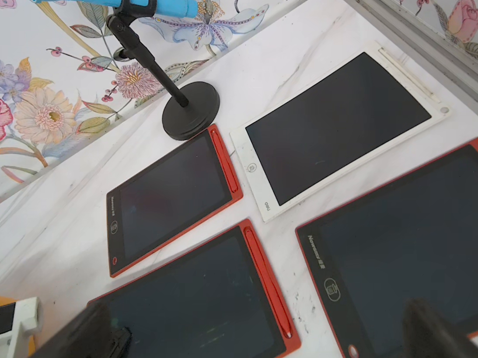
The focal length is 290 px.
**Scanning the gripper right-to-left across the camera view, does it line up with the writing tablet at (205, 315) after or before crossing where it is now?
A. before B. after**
B

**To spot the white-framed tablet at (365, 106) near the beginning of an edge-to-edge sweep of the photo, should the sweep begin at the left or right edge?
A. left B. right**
B

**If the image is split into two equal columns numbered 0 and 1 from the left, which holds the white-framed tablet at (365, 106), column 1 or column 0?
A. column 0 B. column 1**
B

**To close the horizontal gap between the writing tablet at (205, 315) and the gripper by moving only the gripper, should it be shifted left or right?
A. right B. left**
B

